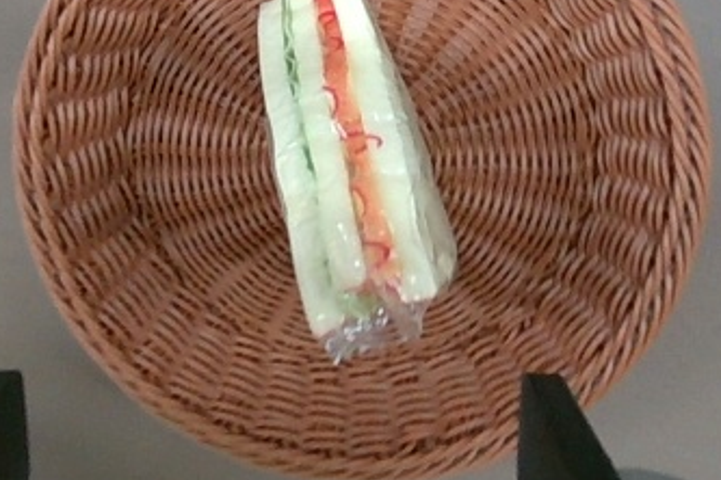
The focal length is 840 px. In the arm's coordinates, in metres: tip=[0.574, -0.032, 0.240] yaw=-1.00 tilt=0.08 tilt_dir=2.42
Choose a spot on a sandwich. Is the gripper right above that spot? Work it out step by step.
Sandwich: pixel (351, 167)
Going straight down, the gripper lands at: (332, 194)
Error right in the image ≈ 0.006 m
Error up in the image ≈ 0.008 m
Image right, in the arm's axes = (cos(yaw), sin(yaw)) = (cos(-1.00), sin(-1.00)) = (0.540, -0.841)
Image up, in the arm's axes = (-sin(yaw), cos(yaw)) = (0.841, 0.540)
Move = error right × image right + error up × image up = 0.006 × (0.540, -0.841) + 0.008 × (0.841, 0.540) = (0.010, -0.001) m
Target = tip + move = (0.574, -0.032) + (0.010, -0.001) = (0.584, -0.033) m
Length of the move = √(0.010² + (-0.001)²) = 0.010 m
Lined up (within 0.02 m)? 0.010 < 0.02, so yes
